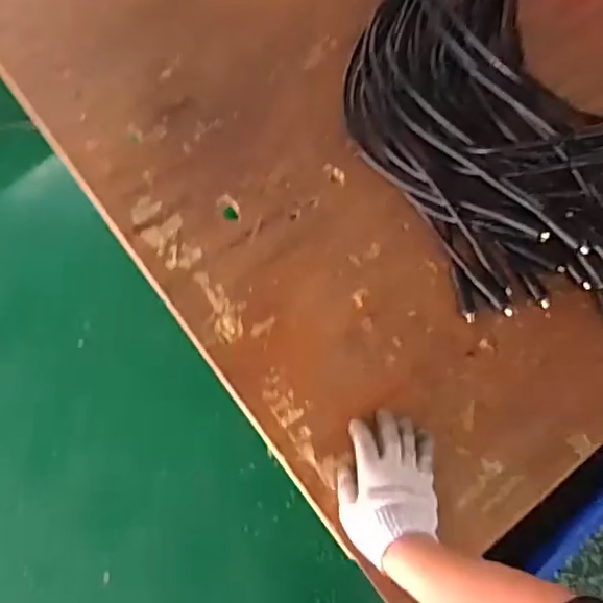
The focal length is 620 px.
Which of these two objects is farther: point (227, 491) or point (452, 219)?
point (227, 491)

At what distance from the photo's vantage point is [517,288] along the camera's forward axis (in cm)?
83.9

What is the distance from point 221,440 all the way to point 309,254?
0.758 meters

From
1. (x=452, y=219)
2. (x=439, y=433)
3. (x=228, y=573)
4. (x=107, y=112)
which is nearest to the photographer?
(x=439, y=433)

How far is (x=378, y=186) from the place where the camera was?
2.949 ft

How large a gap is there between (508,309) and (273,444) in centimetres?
35.6

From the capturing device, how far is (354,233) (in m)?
0.875

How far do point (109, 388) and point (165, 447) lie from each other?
203 mm

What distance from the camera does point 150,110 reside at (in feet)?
3.134

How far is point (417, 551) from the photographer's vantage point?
61.4 cm

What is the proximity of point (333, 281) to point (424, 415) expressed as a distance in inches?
8.48

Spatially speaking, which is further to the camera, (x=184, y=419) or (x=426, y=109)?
(x=184, y=419)

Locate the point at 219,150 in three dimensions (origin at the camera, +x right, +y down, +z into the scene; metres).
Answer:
(-0.124, -0.229, 0.926)

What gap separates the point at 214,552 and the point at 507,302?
0.944 meters

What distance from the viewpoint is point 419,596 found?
0.602 m

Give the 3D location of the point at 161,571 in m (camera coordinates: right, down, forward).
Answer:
(-0.314, 0.599, 1.416)

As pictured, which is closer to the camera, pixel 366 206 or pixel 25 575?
pixel 366 206

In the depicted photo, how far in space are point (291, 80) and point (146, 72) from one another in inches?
9.27

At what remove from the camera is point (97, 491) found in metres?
1.473

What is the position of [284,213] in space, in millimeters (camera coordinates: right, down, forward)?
(-25, -129, 888)

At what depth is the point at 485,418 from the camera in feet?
2.579

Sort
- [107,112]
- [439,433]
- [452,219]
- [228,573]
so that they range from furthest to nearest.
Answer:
[228,573] > [107,112] > [452,219] > [439,433]

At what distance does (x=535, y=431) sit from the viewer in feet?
2.577
